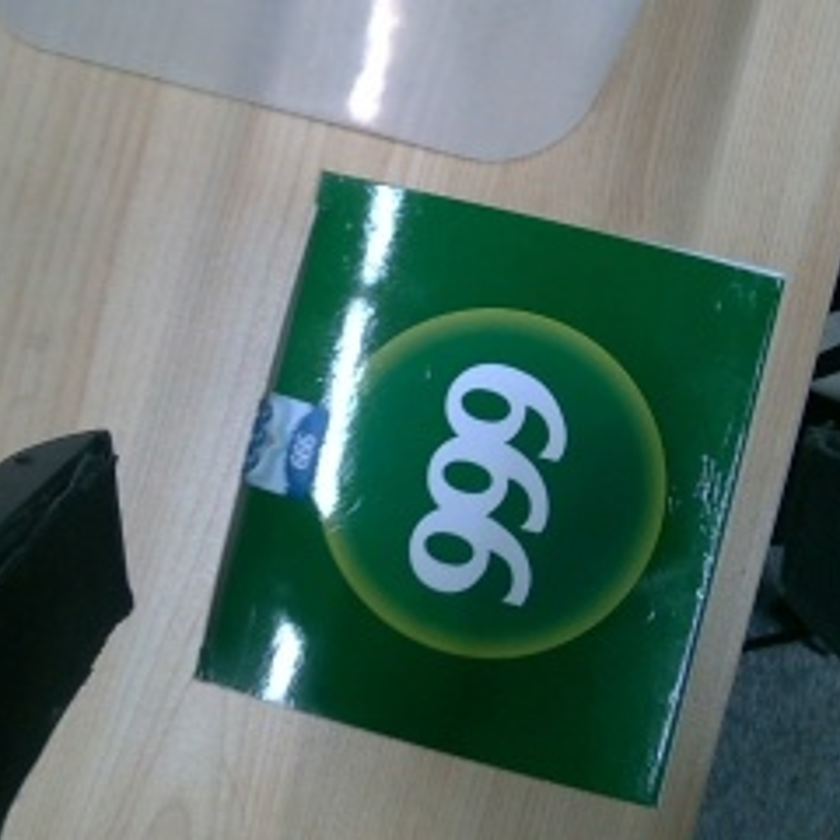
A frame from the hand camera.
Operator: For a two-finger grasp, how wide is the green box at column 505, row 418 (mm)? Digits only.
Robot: 75
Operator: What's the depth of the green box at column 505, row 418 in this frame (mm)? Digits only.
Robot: 120
